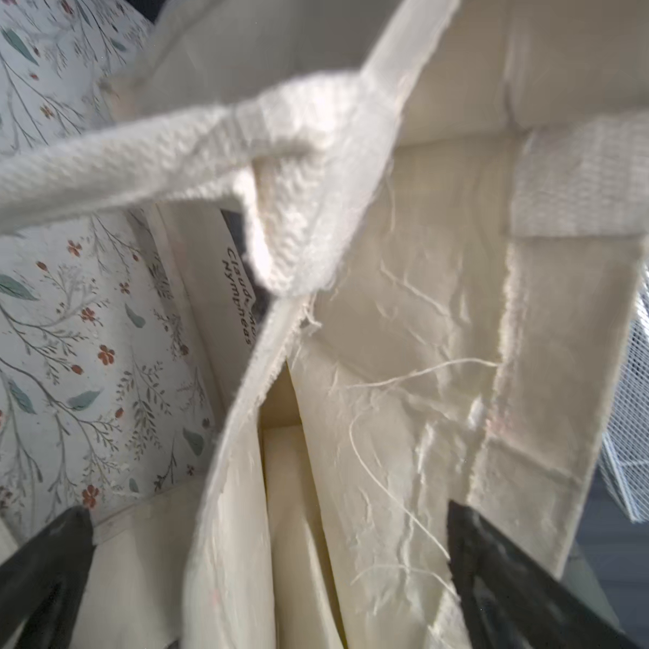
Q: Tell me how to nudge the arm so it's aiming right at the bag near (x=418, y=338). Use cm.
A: 5.8 right, 1.4 up
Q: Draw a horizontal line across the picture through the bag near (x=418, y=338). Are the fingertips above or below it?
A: below
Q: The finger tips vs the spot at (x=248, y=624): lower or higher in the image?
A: higher
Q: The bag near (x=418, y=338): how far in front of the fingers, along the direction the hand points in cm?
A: 6.8
